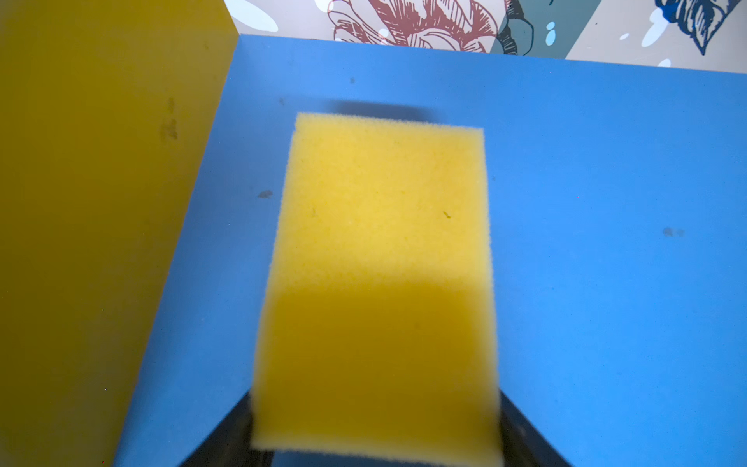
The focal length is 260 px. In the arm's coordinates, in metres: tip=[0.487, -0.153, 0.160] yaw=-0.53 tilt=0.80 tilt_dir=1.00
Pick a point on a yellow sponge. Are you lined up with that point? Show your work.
Yellow sponge: pixel (379, 283)
Where the gripper would land if lowered vertically: (369, 379)
Error right in the image ≈ 0.002 m
Error up in the image ≈ 0.029 m
Image right, in the arm's axes = (cos(yaw), sin(yaw)) = (cos(-0.53), sin(-0.53)) = (0.863, -0.506)
Image up, in the arm's axes = (-sin(yaw), cos(yaw)) = (0.506, 0.863)
Move = error right × image right + error up × image up = 0.002 × (0.863, -0.506) + 0.029 × (0.506, 0.863) = (0.016, 0.024) m
Target = tip + move = (0.487, -0.153) + (0.016, 0.024) = (0.503, -0.129) m
Length of the move = √(0.016² + 0.024²) = 0.029 m
Lined up (within 0.02 m)? 0.029 ≥ 0.02, so no
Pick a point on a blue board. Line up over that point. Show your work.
Blue board: pixel (607, 243)
Where the gripper would land if lowered vertically: (369, 379)
Error right in the image ≈ 0.106 m
Error up in the image ≈ 0.049 m
Image right, in the arm's axes = (cos(yaw), sin(yaw)) = (cos(-0.53), sin(-0.53)) = (0.863, -0.506)
Image up, in the arm's axes = (-sin(yaw), cos(yaw)) = (0.506, 0.863)
Move = error right × image right + error up × image up = 0.106 × (0.863, -0.506) + 0.049 × (0.506, 0.863) = (0.116, -0.011) m
Target = tip + move = (0.487, -0.153) + (0.116, -0.011) = (0.603, -0.164) m
Length of the move = √(0.116² + (-0.011)²) = 0.117 m
Already lined up (within 0.02 m)? 0.117 ≥ 0.02, so no
